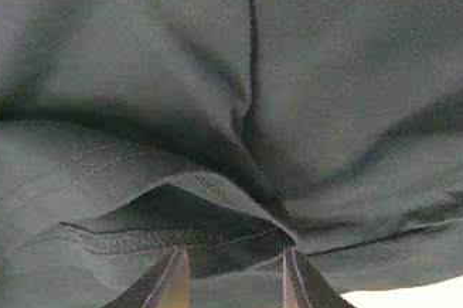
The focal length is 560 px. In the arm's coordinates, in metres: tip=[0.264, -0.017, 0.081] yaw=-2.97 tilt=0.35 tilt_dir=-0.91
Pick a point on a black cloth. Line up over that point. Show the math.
Black cloth: at (89, 58)
Spot straight below the gripper: (269, 147)
Gap right in the image ≈ -0.062 m
Gap up in the image ≈ 0.032 m
Image right, in the arm's axes = (cos(yaw), sin(yaw)) = (cos(-2.97), sin(-2.97)) = (-0.985, -0.171)
Image up, in the arm's axes = (-sin(yaw), cos(yaw)) = (0.171, -0.985)
Move = gap right × image right + gap up × image up = -0.062 × (-0.985, -0.171) + 0.032 × (0.171, -0.985) = (0.067, -0.021) m
Target = tip + move = (0.264, -0.017) + (0.067, -0.021) = (0.331, -0.038) m
Length of the move = √(0.067² + (-0.021)²) = 0.070 m
Lined up already (within 0.02 m)? 0.070 ≥ 0.02, so no
